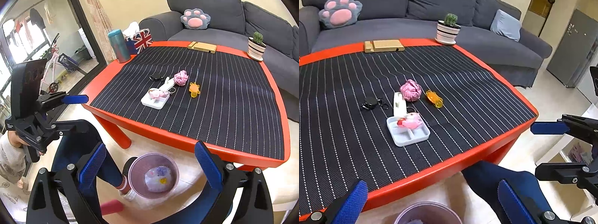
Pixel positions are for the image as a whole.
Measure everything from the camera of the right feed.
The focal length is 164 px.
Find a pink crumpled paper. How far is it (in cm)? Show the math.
Position in the image: (410, 89)
Edge pixels: (403, 99), (418, 84)
Apparent size = √((418 - 403)² + (99 - 84)²) = 21 px
True size ≈ 4.1 cm
Distance = focal length × true size / apparent size = 164 × 4.1 / 21 = 32.0 cm
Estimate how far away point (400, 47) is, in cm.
46.2
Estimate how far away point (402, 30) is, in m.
0.747
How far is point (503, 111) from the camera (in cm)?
36.7
